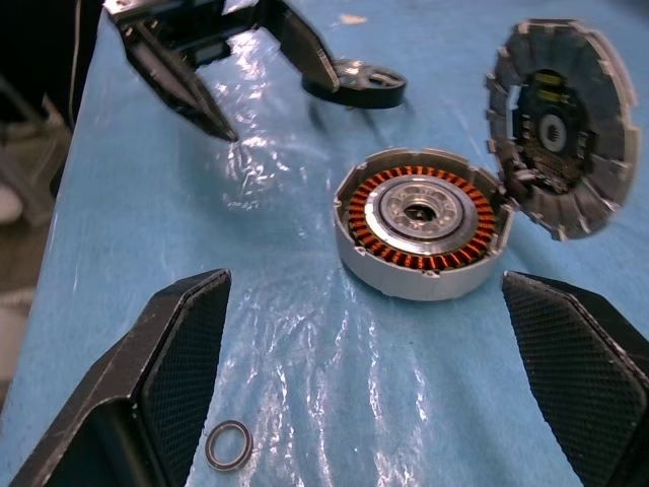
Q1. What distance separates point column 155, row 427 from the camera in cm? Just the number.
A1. 6.2

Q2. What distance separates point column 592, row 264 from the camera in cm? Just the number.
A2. 21.8

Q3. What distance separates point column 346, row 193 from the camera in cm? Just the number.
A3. 21.9

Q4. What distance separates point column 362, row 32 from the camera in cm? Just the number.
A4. 39.9

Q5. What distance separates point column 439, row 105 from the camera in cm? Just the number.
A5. 31.7

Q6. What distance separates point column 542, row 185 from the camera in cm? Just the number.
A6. 17.7

